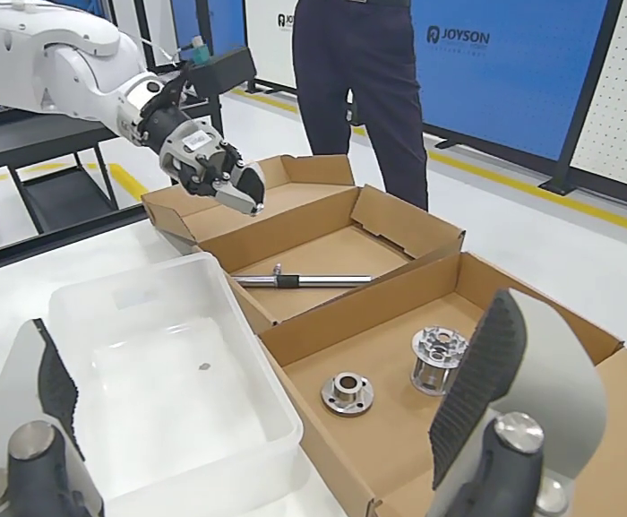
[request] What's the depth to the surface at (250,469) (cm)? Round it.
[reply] About 32 cm
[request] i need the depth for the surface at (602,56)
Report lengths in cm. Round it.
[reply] About 179 cm
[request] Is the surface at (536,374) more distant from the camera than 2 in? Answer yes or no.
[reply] Yes
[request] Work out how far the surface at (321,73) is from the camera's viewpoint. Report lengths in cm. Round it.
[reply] About 130 cm
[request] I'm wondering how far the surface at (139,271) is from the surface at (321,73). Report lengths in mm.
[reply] About 1010 mm
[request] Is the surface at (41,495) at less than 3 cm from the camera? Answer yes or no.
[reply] No
